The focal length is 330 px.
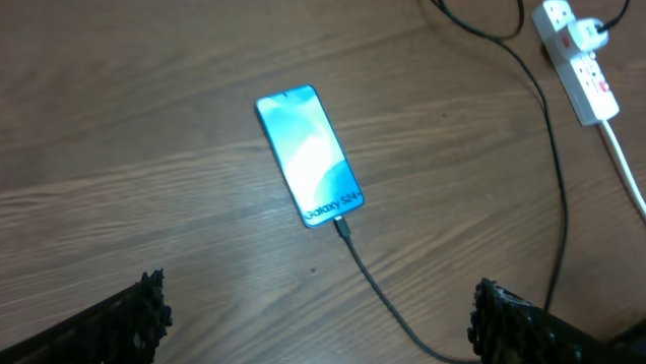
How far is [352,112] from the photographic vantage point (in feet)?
1.35

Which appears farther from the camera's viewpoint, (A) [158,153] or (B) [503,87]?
(B) [503,87]

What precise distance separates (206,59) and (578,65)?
0.55 m

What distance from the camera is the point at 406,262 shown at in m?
0.39

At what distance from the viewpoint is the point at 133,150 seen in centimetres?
33.8

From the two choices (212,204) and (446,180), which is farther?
(446,180)

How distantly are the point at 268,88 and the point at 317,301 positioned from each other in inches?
9.75

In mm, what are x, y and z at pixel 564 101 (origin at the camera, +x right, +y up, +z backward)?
(380, 127, -515)

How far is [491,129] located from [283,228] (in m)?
0.32

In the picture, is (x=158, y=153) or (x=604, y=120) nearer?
(x=158, y=153)

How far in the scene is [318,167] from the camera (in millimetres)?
378

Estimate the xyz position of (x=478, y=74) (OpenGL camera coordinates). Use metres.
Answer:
(0.229, 0.157, -0.482)

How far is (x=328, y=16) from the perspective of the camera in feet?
1.43

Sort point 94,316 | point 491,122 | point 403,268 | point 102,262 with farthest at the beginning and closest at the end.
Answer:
1. point 491,122
2. point 403,268
3. point 102,262
4. point 94,316

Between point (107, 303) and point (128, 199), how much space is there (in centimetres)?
28.9

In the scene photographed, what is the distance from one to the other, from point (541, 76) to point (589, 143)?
0.13m

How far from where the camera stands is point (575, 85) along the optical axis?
506 mm

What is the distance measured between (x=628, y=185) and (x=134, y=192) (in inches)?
27.13

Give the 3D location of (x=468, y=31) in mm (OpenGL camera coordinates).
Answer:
(220, 228, -496)

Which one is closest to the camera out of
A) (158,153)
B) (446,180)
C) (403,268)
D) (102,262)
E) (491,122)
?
(102,262)

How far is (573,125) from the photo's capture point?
1.669 ft

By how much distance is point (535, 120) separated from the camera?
49.1 centimetres

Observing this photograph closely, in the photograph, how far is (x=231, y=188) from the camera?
354mm
